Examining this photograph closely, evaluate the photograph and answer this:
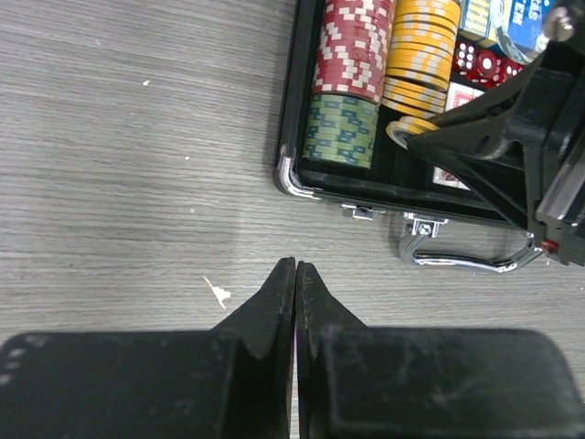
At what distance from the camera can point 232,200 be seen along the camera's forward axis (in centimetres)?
23.8

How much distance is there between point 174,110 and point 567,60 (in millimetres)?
185

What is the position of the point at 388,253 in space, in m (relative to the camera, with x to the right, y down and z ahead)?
(0.067, 0.024, 0.274)

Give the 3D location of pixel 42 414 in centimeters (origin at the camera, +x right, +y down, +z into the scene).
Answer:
(-1.9, 1.5, 3.0)

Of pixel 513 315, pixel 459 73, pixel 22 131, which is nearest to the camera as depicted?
pixel 22 131

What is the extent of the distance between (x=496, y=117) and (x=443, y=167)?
0.066 m

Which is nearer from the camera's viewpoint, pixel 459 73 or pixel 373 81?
pixel 373 81

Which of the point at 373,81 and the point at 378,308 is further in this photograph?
the point at 378,308

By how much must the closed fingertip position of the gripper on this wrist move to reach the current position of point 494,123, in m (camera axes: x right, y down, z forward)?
(0.079, -0.056, 0.003)

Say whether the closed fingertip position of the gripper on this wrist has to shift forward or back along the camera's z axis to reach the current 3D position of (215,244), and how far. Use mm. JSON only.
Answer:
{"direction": "forward", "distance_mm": 88}

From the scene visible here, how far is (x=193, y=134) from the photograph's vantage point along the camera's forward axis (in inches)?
8.98

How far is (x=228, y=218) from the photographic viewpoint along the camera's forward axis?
0.238 m

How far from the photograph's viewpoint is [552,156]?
4.33 inches

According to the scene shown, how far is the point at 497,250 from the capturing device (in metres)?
0.305

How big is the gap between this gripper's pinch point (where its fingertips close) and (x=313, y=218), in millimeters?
109

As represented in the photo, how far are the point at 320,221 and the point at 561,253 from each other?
13.6cm

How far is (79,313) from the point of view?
0.714 feet

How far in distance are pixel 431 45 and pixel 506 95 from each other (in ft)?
0.256

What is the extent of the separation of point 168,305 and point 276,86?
146mm

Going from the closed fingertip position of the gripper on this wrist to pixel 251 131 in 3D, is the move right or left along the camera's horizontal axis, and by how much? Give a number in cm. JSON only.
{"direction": "left", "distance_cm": 2.4}

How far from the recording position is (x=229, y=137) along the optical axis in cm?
23.5

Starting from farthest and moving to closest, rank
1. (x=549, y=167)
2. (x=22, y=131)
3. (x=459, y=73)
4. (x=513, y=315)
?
(x=513, y=315)
(x=459, y=73)
(x=22, y=131)
(x=549, y=167)

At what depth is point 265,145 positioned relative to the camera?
0.792ft

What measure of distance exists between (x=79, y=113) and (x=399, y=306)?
23.5 centimetres

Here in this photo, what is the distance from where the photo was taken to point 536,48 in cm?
25.5

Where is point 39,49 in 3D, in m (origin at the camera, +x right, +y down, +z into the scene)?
(-0.128, -0.086, 0.201)

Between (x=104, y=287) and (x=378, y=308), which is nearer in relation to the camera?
(x=104, y=287)
